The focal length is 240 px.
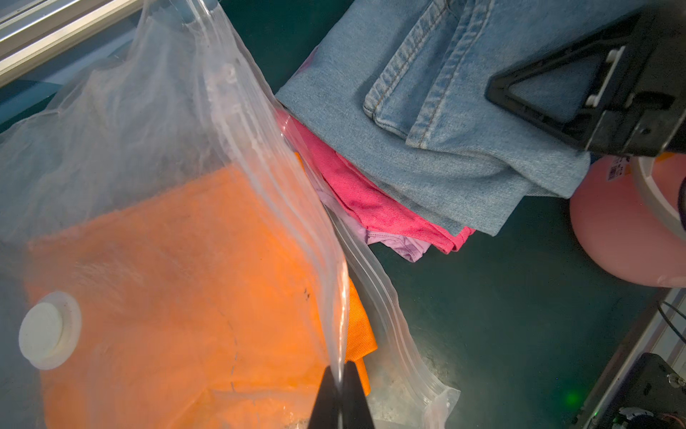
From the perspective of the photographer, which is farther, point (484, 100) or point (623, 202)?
point (623, 202)

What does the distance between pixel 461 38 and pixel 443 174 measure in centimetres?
11.4

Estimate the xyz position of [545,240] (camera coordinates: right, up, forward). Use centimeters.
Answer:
(27.9, -2.4, 32.5)

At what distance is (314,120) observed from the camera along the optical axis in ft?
0.794

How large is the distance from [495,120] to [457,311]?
0.685ft

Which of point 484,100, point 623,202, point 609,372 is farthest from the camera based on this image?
point 609,372

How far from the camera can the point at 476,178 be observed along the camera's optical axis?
21.7cm

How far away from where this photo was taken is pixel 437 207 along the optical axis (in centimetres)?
22.5

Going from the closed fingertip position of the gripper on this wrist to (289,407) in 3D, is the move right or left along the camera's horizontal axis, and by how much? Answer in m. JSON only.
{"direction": "left", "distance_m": 0.044}

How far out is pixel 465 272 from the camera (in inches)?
12.07

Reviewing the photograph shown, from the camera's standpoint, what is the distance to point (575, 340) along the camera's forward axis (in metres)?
0.306

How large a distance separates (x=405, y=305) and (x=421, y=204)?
0.126m

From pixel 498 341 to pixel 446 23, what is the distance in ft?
1.118

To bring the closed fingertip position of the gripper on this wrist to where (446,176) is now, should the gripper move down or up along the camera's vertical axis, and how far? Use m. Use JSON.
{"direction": "up", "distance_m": 0.089}

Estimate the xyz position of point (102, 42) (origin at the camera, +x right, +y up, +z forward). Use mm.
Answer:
(-272, 192, 273)

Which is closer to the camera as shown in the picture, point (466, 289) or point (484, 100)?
point (484, 100)

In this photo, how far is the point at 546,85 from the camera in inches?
7.03

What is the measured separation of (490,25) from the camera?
203 millimetres

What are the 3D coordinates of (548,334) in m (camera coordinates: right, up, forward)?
(0.265, -0.134, 0.303)

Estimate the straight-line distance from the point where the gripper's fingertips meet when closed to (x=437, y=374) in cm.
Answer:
24.9

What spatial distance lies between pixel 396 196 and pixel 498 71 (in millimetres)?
128

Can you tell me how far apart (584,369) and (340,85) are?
1.433ft

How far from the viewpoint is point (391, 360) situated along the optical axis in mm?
275

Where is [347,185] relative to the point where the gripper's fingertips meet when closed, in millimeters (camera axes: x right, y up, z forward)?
(8, 89, 176)

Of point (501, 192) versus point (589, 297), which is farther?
point (589, 297)

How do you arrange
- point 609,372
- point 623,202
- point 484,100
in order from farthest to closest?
point 609,372 > point 623,202 > point 484,100

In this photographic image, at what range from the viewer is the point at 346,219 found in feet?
0.940
